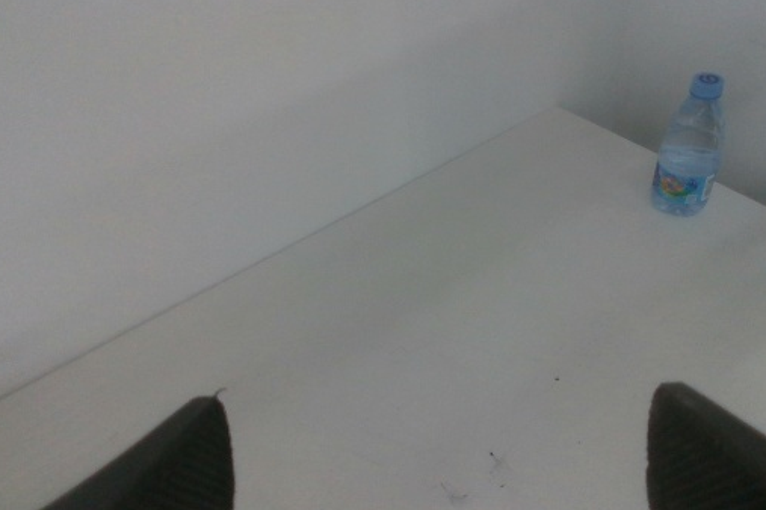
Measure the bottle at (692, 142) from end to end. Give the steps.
Real size ~ 16.0 cm
Edge pixels: (676, 215), (709, 72)
Size in pixels = sqrt((709 - 676)**2 + (215 - 72)**2) = 147 px
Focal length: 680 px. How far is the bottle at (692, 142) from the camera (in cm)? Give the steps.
Depth = focal length * real size / size in pixels = 680 * 16.0 / 147 = 74.0 cm
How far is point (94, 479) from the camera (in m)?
0.09
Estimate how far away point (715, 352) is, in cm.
64.1
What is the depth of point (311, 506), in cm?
56.3
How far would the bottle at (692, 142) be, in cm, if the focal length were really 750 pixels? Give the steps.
Depth = focal length * real size / size in pixels = 750 * 16.0 / 147 = 81.6 cm
